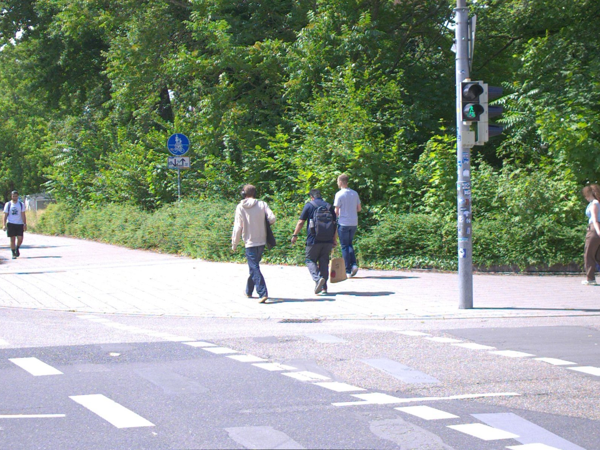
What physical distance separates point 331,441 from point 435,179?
1780cm

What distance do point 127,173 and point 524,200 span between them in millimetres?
21599

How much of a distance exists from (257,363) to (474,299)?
683cm

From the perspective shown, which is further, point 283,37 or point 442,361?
point 283,37

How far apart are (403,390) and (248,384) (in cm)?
131

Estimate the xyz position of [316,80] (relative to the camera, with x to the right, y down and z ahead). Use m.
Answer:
(0.37, -3.17, 28.44)

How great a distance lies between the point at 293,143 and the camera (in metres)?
28.2

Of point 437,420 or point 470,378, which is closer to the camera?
point 437,420

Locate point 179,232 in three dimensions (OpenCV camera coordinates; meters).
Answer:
(-3.04, 0.20, 32.32)

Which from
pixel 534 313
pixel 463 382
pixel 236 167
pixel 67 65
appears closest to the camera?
pixel 463 382

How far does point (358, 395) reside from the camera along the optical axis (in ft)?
32.0

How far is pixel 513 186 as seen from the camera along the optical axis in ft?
76.5

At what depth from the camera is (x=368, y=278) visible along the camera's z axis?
892 inches

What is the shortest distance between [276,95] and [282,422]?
21992 mm

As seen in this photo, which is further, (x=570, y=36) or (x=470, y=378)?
(x=570, y=36)

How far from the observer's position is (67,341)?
13.9 m

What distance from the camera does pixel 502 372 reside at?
11.1 m

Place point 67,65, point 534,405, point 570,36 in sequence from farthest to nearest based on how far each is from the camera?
point 67,65 → point 570,36 → point 534,405

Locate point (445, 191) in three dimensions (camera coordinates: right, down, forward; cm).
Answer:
(279, -64, 2472)

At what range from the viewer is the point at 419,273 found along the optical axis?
23199mm

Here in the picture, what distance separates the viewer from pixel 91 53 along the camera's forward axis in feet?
168

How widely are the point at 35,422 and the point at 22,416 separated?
379mm

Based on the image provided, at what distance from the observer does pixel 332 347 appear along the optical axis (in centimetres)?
1302
